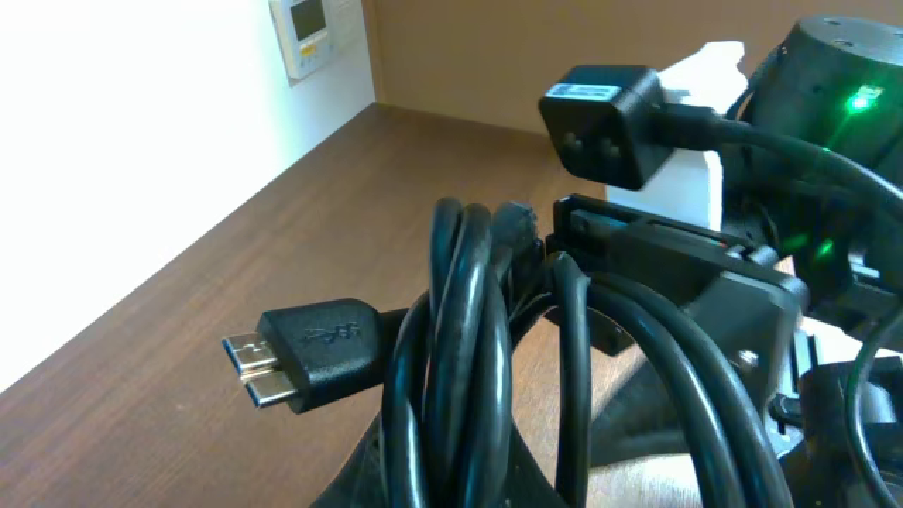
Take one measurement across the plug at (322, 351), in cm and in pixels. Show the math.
Physical span ~ 2.2 cm
Edges: (306, 305), (339, 398)
Span in pixels = sqrt((339 - 306)**2 + (398 - 305)**2) = 99 px
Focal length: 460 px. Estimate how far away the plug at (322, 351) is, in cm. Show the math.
Distance from the camera = focal length * physical span / span in pixels = 460 * 2.2 / 99 = 10.2 cm
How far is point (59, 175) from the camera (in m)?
0.495
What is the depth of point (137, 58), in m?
0.535
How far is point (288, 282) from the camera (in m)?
0.613
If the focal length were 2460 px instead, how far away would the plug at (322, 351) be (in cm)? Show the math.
Distance from the camera = focal length * physical span / span in pixels = 2460 * 2.2 / 99 = 54.7 cm
